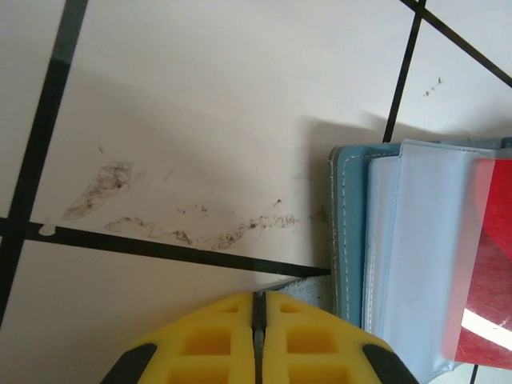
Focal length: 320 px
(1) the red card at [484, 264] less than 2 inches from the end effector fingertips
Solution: No
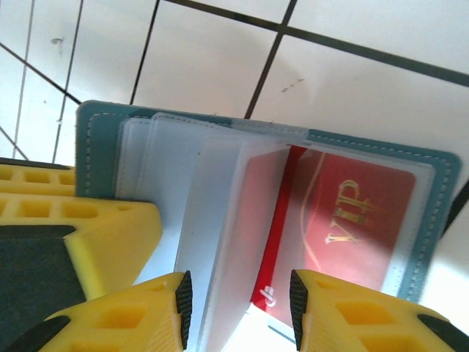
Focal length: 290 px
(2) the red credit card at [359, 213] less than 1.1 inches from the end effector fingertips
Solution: No
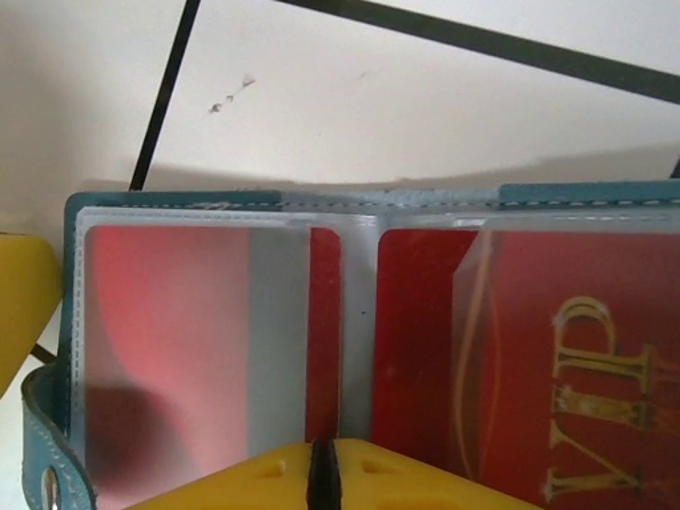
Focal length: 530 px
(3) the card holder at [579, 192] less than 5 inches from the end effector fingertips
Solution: Yes
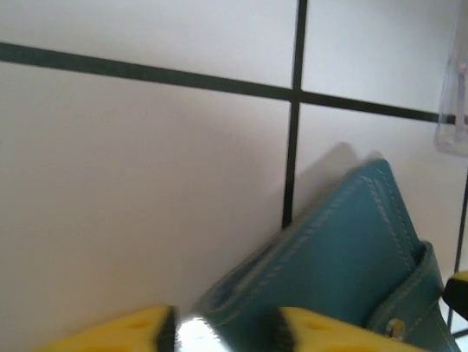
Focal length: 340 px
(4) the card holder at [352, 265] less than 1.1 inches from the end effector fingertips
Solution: No
